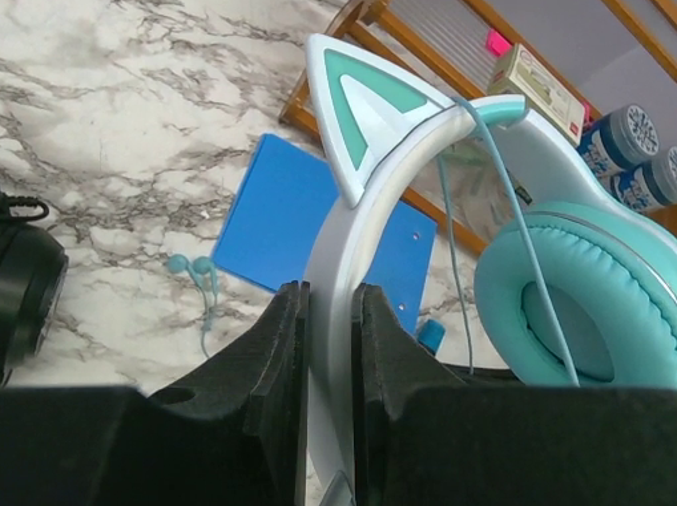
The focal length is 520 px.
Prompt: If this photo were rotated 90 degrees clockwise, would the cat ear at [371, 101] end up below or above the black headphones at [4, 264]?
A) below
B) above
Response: A

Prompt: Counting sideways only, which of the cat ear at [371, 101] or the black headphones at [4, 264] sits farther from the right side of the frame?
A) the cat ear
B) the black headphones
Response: B

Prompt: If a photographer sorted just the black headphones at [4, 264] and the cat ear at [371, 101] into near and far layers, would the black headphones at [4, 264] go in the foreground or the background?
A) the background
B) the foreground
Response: A

